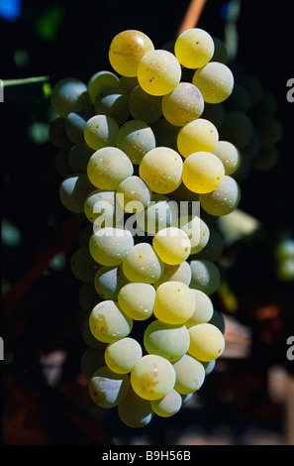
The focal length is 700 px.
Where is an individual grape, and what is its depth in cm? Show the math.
Location: (129, 52)
Edges: (117, 71), (141, 32)
Size in the image = √((141 - 117)² + (71 - 32)²) = 46 px
True size ≈ 1.5 cm
Distance from the camera = focal length · true size / size in the image = 700 · 1.5 / 46 = 22.8 cm
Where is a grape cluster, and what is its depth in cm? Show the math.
Location: (147, 215)
Edges: (142, 426), (147, 37)
Size in the image = √((147 - 142)² + (426 - 37)²) = 389 px
True size ≈ 12.7 cm
Distance from the camera = focal length · true size / size in the image = 700 · 12.7 / 389 = 22.9 cm
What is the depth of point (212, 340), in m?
0.226
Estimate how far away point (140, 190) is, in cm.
22.4
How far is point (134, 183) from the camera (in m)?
0.224
